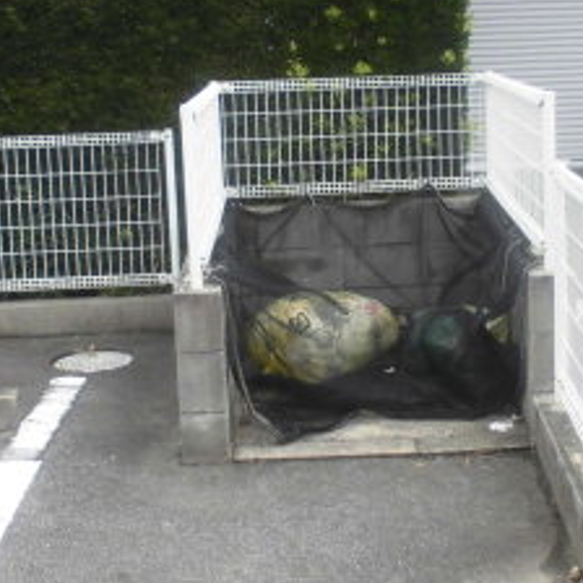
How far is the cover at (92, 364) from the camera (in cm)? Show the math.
Opposite edges: (53, 366), (132, 357)
True size: about 35.4 cm
Apparent size = sqrt((132 - 53)^2 + (366 - 357)^2) = 80 px
Focal length: about 1250 px
Distance from the camera = focal length * true size / apparent size = 1250 * 35.4 / 80 = 553.1 cm
